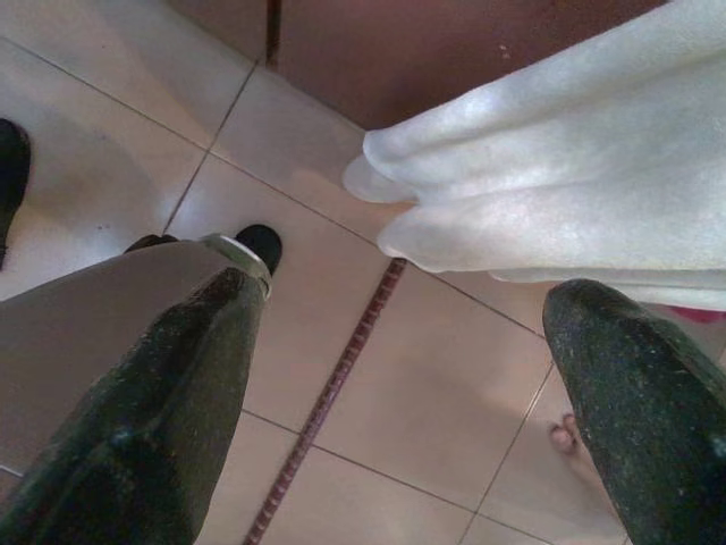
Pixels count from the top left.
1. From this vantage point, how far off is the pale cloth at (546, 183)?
about 20.8 centimeters
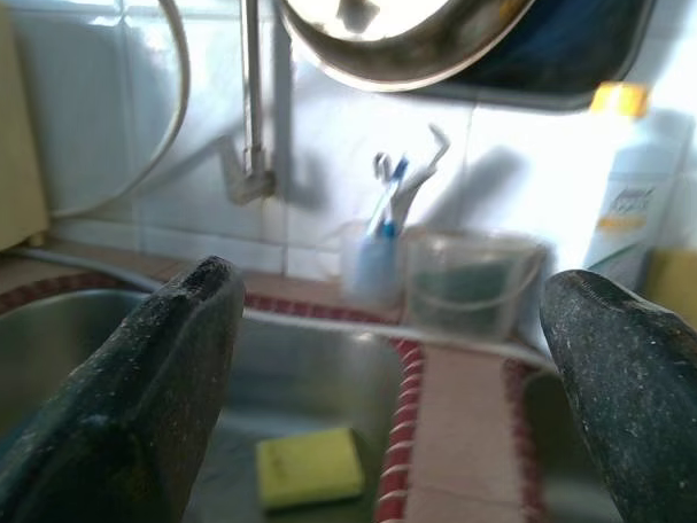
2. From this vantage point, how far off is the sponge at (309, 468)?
about 44.6 centimeters
